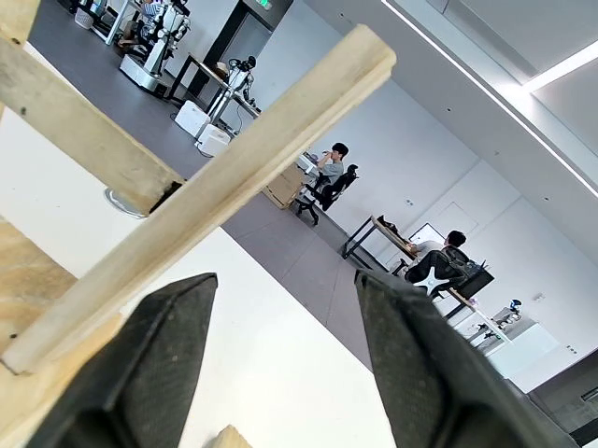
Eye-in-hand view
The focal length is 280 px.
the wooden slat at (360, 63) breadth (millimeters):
19
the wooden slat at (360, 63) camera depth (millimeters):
97
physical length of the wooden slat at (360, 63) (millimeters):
205
